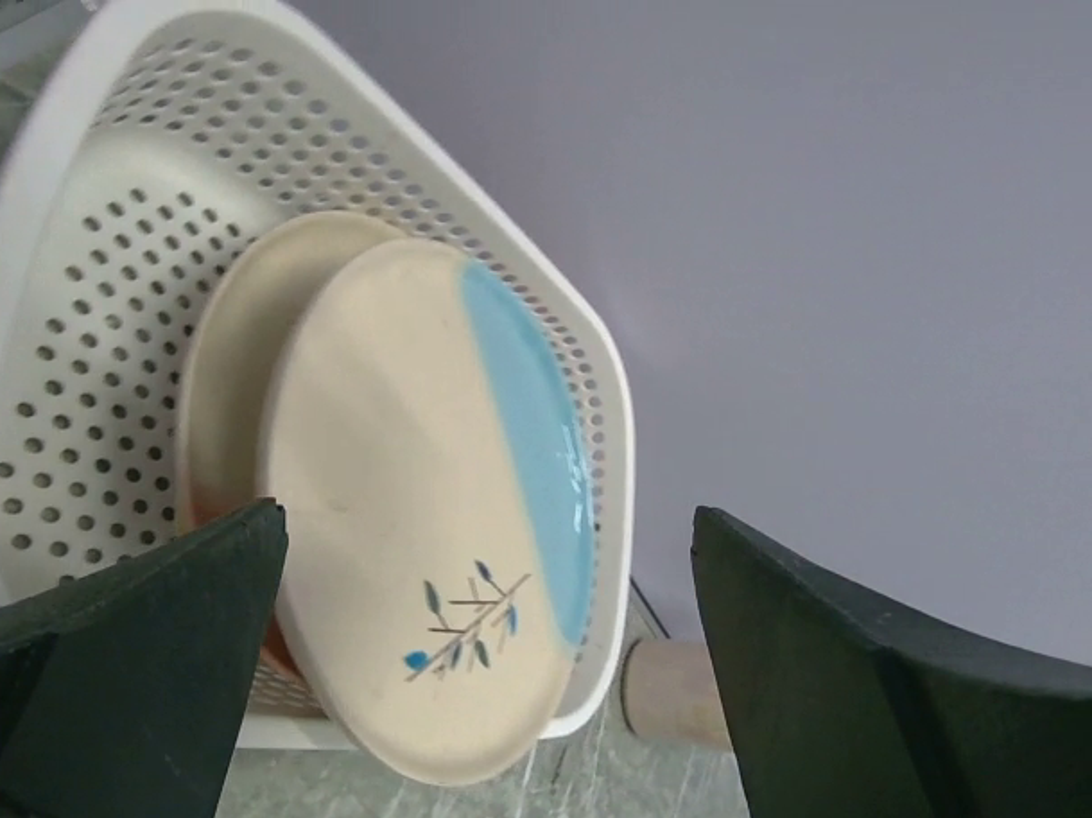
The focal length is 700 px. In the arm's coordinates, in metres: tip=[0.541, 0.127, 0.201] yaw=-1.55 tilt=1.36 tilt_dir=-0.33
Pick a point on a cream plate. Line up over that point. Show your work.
Cream plate: pixel (273, 282)
Where the gripper would land: (63, 556)
Gap right in the image ≈ 0.030 m
Gap up in the image ≈ 0.104 m
Image right, in the arm's axes = (cos(yaw), sin(yaw)) = (cos(-1.55), sin(-1.55)) = (0.021, -1.000)
Image up, in the arm's axes = (-sin(yaw), cos(yaw)) = (1.000, 0.021)
Move = gap right × image right + gap up × image up = 0.030 × (0.021, -1.000) + 0.104 × (1.000, 0.021) = (0.105, -0.028) m
Target = tip + move = (0.541, 0.127) + (0.105, -0.028) = (0.646, 0.099) m
Length of the move = √(0.105² + (-0.028)²) = 0.109 m
Lined up before the move (within 0.02 m)? 0.109 ≥ 0.02, so no
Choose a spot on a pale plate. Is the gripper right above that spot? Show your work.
Pale plate: pixel (420, 456)
Where the gripper would land: (63, 556)
Gap right in the image ≈ 0.071 m
Gap up in the image ≈ 0.041 m
Image right, in the arm's axes = (cos(yaw), sin(yaw)) = (cos(-1.55), sin(-1.55)) = (0.021, -1.000)
Image up, in the arm's axes = (-sin(yaw), cos(yaw)) = (1.000, 0.021)
Move = gap right × image right + gap up × image up = 0.071 × (0.021, -1.000) + 0.041 × (1.000, 0.021) = (0.042, -0.070) m
Target = tip + move = (0.541, 0.127) + (0.042, -0.070) = (0.583, 0.057) m
Length of the move = √(0.042² + (-0.070)²) = 0.082 m
Lined up (within 0.02 m)? 0.082 ≥ 0.02, so no
